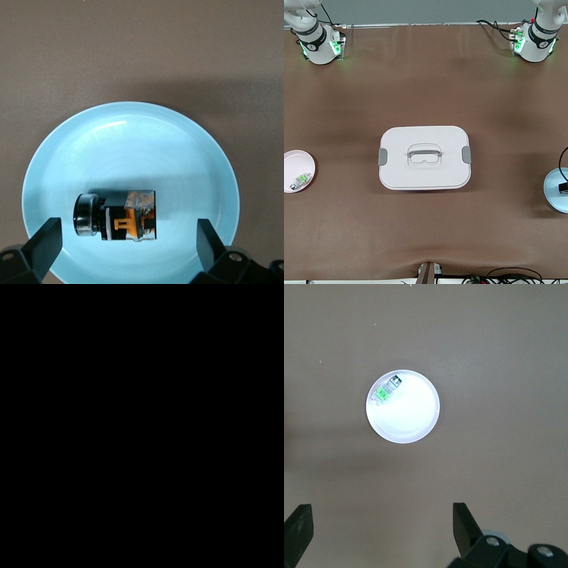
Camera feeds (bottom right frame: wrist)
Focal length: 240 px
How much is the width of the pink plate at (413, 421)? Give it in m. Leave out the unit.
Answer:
0.186
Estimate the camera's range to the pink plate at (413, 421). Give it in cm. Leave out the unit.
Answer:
61.4
